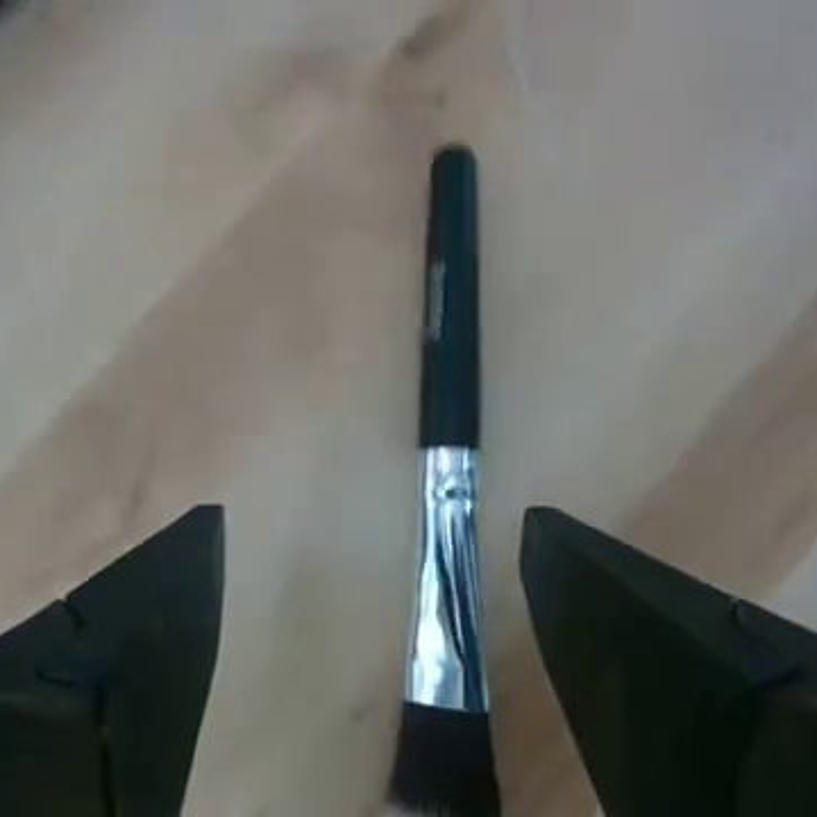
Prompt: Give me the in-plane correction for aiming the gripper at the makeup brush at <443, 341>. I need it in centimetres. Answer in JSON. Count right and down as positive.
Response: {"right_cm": 1.7, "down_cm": -1.8}

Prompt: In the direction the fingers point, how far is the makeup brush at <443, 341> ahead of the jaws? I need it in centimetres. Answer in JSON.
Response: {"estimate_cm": 5.0}

